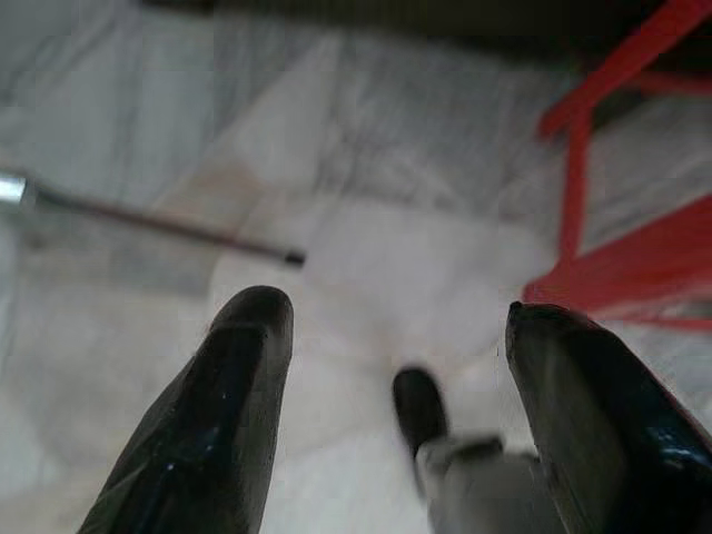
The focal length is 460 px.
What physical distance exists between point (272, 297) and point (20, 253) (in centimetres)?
84.7

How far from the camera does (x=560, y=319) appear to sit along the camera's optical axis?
0.085 metres

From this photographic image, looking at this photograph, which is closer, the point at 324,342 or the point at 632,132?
the point at 324,342

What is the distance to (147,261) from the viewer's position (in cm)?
70.8

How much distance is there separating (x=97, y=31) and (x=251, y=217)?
1.665ft

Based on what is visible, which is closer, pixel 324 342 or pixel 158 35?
pixel 324 342

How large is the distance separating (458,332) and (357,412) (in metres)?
0.189

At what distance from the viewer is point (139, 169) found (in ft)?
2.563

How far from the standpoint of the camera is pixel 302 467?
2.110 feet

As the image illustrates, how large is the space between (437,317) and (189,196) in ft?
1.460

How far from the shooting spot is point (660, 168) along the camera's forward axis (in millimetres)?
789

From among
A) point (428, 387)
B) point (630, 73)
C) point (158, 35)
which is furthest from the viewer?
point (158, 35)

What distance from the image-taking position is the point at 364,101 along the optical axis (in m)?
0.751

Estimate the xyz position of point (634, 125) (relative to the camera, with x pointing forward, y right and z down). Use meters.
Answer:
(0.802, 0.486, -0.249)

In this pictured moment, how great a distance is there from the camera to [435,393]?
0.634m

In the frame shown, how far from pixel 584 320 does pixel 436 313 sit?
1.960 feet

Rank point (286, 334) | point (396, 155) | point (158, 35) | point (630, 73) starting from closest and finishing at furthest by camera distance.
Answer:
point (286, 334) → point (630, 73) → point (396, 155) → point (158, 35)

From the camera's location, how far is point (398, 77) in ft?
2.505

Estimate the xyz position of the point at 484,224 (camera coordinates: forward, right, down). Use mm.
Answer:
(691, 187, -62)

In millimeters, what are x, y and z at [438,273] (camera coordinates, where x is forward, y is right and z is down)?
(682, 115, 12)

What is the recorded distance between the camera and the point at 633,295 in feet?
1.425

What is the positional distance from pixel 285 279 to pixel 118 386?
29.7cm

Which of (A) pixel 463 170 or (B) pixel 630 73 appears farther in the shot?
(A) pixel 463 170
